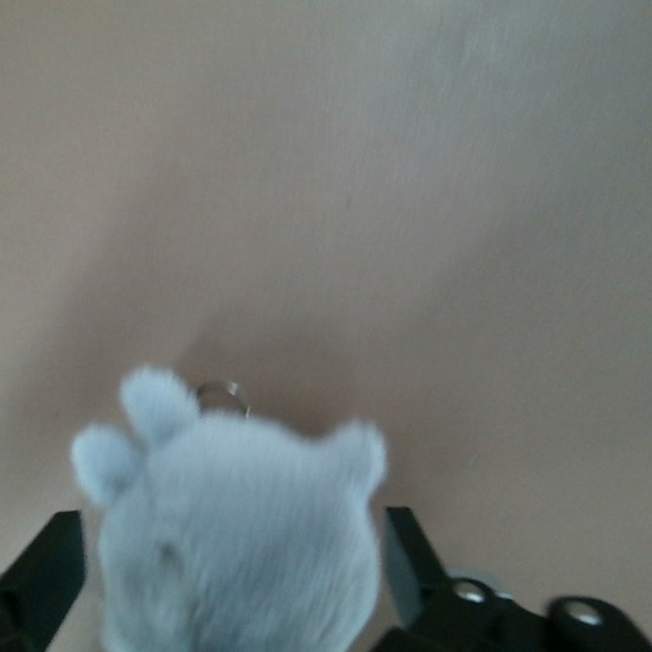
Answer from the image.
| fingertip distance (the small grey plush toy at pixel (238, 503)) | 2 cm |
